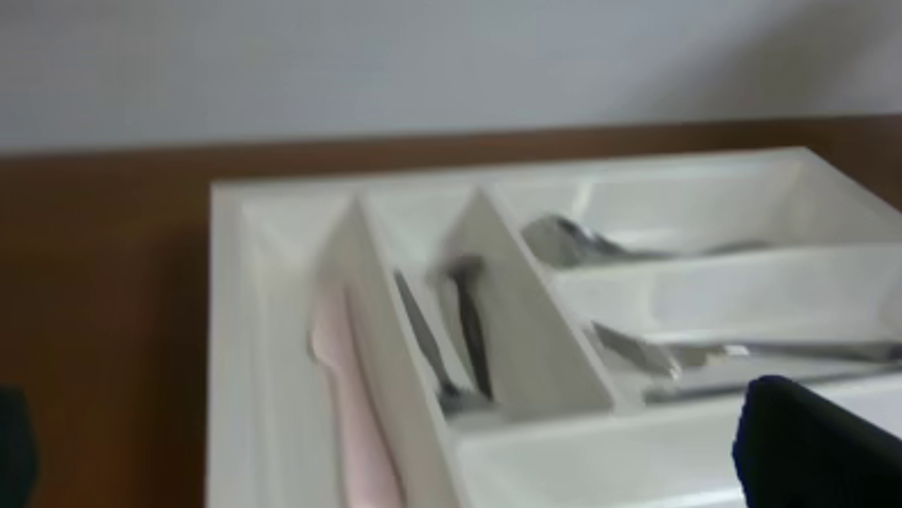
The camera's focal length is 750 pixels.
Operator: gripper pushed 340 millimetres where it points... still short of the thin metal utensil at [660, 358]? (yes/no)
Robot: no
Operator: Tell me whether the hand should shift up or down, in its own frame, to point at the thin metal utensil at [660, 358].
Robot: You'd move down.
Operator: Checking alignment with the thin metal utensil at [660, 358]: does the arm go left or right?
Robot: Easy: right.
